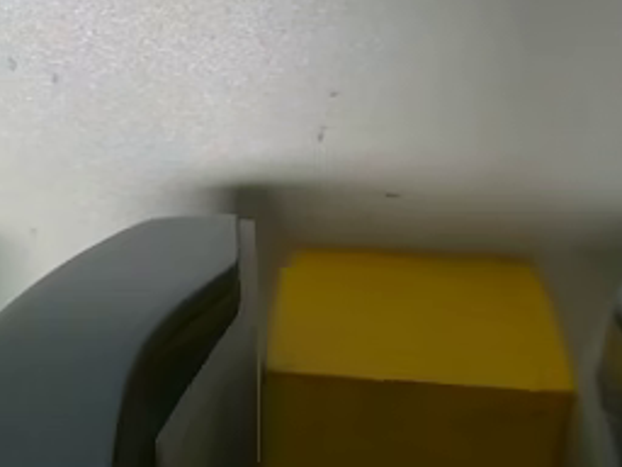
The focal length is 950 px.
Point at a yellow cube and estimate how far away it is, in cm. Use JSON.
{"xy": [419, 380], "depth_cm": 11.4}
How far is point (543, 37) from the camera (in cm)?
13.1
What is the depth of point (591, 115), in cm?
13.5
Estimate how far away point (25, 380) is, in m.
0.091
